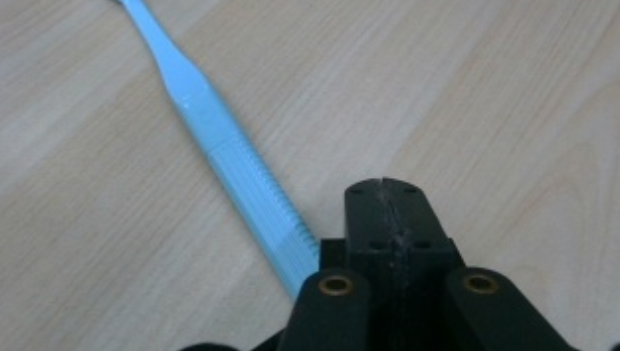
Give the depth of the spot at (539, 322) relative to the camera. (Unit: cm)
5.8
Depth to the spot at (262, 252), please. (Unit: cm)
11.0
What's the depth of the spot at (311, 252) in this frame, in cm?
9.6
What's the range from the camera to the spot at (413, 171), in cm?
12.0
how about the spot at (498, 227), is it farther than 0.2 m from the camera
No
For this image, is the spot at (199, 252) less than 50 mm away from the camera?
No
